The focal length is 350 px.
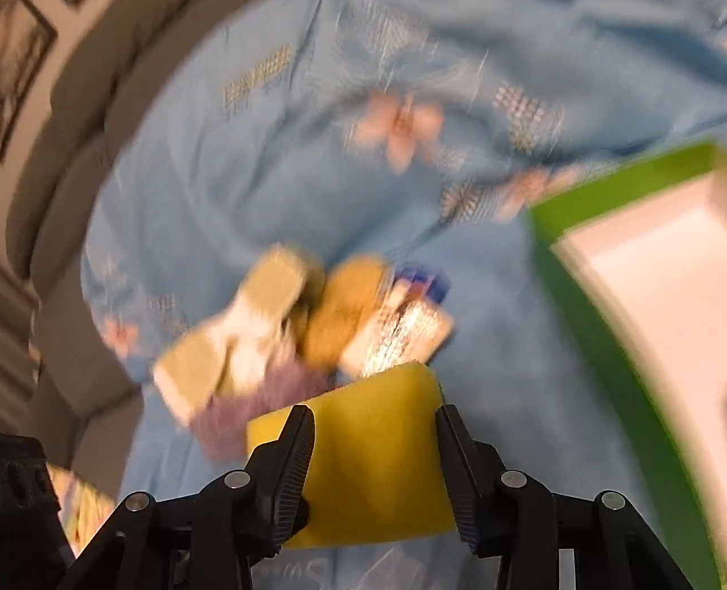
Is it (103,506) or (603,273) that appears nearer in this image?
(603,273)

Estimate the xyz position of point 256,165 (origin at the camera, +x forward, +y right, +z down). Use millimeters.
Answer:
(378, -126, -154)

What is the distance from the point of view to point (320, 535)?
0.330 feet

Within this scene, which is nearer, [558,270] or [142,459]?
[558,270]

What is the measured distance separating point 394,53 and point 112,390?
0.842m

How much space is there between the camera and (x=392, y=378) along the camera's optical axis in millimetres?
122

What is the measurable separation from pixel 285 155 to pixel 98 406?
81.4 cm

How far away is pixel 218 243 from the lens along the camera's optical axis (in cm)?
43.2

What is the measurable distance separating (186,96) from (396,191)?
0.316 meters

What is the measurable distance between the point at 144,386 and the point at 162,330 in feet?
0.434

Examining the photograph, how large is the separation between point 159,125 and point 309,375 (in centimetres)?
40.8

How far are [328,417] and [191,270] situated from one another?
0.423 metres

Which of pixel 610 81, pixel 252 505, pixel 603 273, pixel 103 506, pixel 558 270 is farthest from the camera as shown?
pixel 103 506

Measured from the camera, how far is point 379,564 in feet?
0.553

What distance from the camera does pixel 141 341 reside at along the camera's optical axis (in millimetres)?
540

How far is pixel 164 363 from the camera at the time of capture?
0.285 meters

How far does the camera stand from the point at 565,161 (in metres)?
0.315

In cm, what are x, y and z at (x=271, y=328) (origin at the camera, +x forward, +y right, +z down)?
(28.4, -7.8, 2.8)

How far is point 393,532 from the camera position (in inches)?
3.73

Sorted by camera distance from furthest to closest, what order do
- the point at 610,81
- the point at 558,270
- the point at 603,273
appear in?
the point at 610,81 > the point at 603,273 > the point at 558,270

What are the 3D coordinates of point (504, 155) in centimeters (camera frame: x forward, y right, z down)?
(32.0, 14.4, -14.8)

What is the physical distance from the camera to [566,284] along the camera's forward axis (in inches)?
6.51

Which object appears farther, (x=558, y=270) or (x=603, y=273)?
(x=603, y=273)
